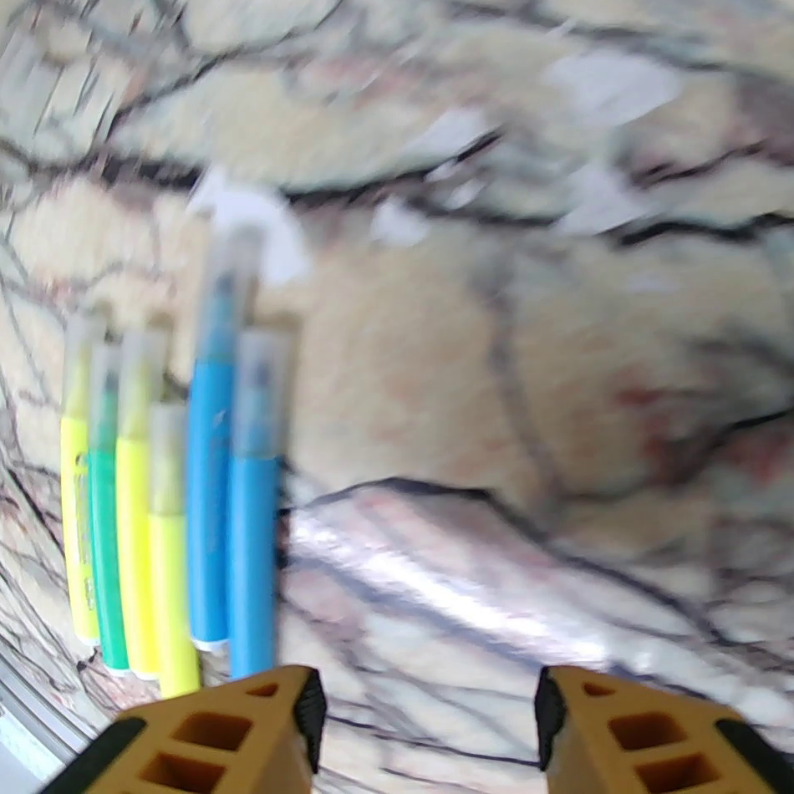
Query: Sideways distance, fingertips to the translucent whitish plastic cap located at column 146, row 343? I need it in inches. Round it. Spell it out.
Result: four inches left
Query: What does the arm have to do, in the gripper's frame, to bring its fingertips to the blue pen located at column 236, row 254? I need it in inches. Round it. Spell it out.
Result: two inches left, then two inches up, then four inches forward
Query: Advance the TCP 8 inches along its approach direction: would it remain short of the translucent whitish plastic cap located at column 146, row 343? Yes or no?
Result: no
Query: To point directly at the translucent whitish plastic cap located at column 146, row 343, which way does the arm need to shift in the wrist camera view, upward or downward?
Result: up
